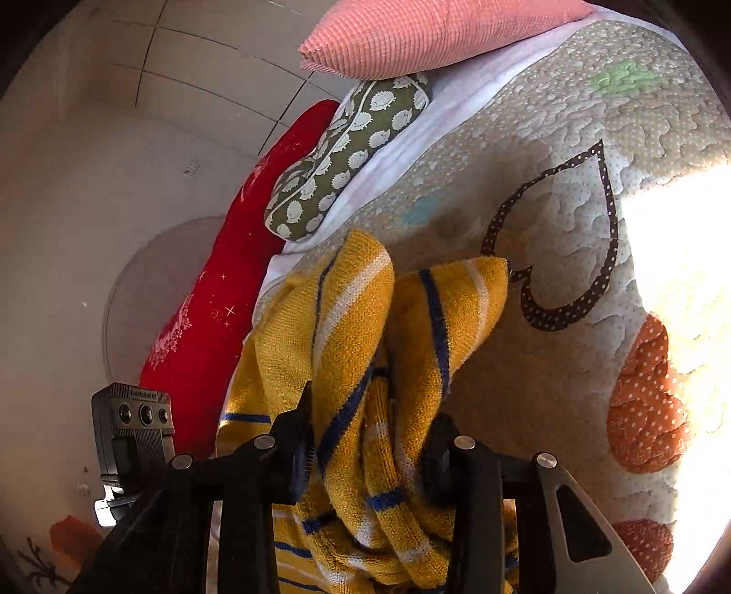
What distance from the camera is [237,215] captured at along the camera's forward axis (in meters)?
0.710

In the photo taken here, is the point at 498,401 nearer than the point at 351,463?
No

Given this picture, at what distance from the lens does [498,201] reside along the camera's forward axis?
0.183 metres

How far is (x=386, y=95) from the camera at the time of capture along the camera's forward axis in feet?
1.102

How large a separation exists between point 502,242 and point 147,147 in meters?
2.427

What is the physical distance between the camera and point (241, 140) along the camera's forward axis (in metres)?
1.821

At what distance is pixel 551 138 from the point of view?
0.474 feet

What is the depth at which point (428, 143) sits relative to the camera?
1.003ft

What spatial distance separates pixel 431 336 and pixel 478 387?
9.2cm

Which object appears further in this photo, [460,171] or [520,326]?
[460,171]

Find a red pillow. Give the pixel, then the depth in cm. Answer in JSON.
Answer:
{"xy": [214, 297], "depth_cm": 64.7}

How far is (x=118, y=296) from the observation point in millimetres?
1127

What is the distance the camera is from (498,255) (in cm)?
18.0

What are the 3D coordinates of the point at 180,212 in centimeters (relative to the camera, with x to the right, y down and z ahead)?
(-119.5, -68.3, 149.9)

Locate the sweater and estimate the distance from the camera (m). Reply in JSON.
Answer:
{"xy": [411, 329], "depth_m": 0.097}

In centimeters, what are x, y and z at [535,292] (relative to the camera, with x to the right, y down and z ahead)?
(10.9, -1.4, 15.0)

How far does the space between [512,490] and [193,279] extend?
1.759 meters

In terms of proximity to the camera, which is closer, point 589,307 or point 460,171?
point 589,307

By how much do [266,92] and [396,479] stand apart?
2219mm
